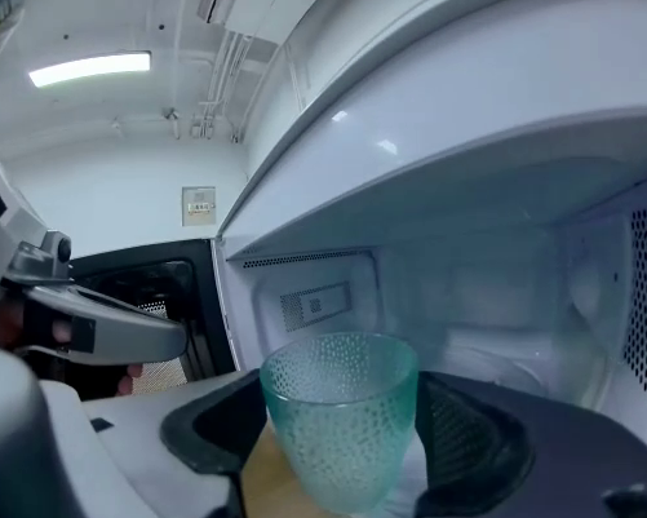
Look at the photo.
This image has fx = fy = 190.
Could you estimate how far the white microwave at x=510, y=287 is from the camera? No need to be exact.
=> About 19cm
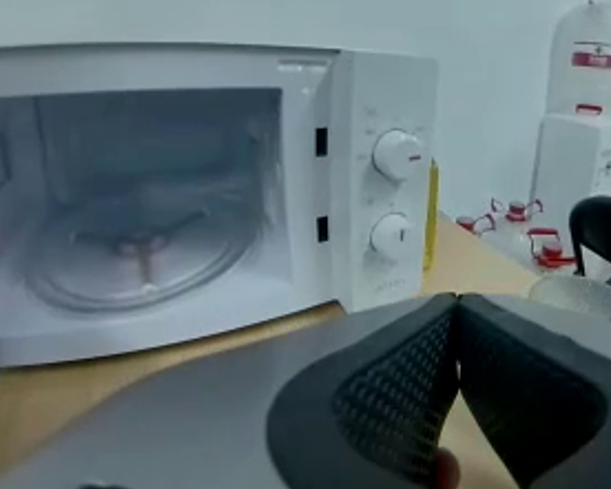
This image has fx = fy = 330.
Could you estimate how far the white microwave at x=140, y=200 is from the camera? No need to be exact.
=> About 49cm
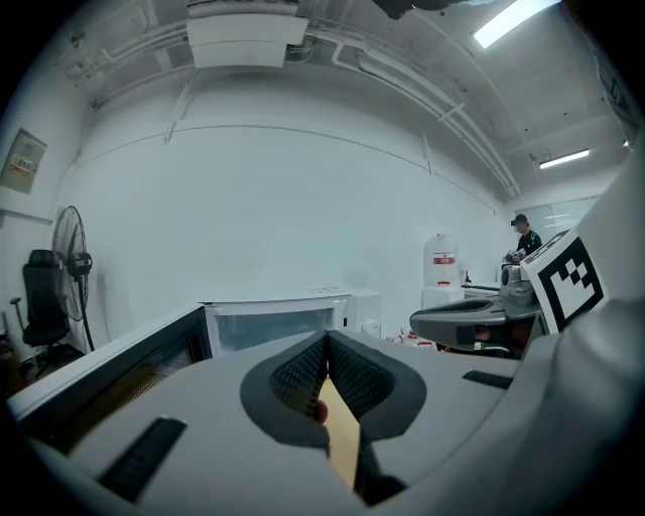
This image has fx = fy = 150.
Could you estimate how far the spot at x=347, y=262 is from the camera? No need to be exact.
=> About 105cm
